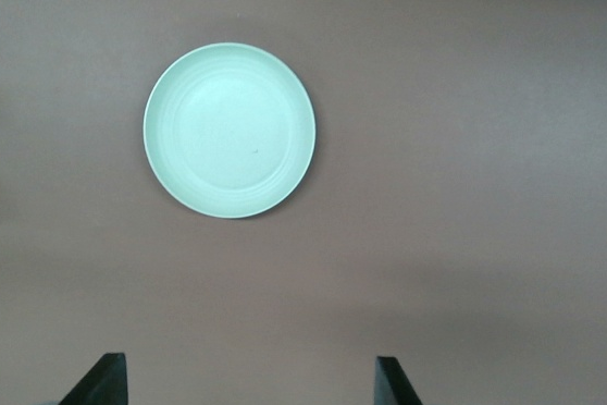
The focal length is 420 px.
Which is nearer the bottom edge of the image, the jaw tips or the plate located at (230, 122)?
the jaw tips
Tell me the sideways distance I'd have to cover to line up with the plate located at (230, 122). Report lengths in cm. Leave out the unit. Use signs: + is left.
5.6
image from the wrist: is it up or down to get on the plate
up
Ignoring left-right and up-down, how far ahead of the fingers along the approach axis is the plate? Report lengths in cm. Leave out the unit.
42.5
